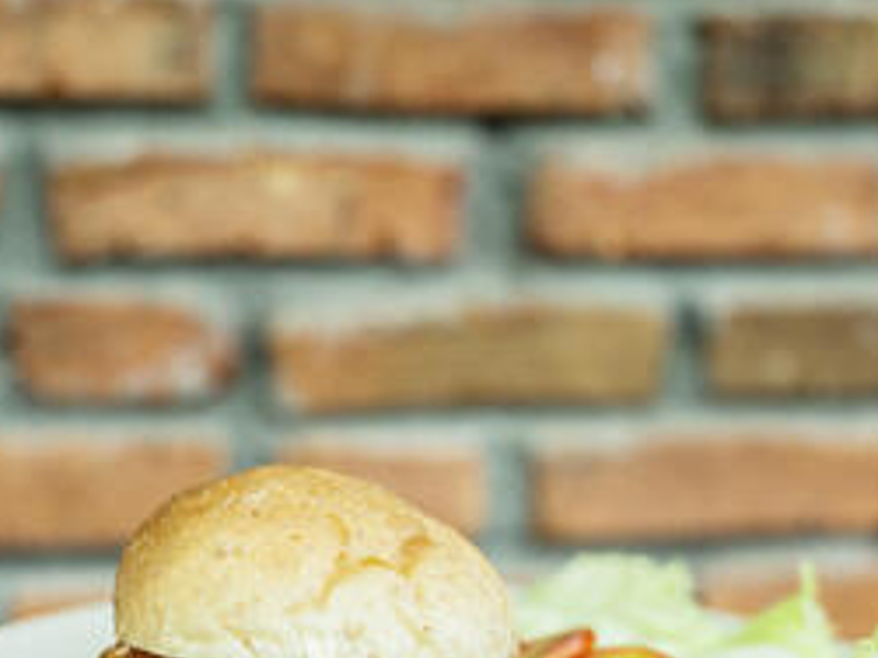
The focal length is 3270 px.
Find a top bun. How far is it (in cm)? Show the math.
Position in the image: (309, 579)
Endpoints: (124, 561), (505, 596)
Span in pixels = √((505 − 124)² + (596 − 561)²) = 383 px
Actual span ≈ 9.3 cm
Distance from the camera = focal length × actual span ÷ span in pixels = 3270 × 9.3 ÷ 383 = 79.4 cm
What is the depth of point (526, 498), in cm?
113.3
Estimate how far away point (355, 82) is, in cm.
109.6
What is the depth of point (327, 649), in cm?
78.2
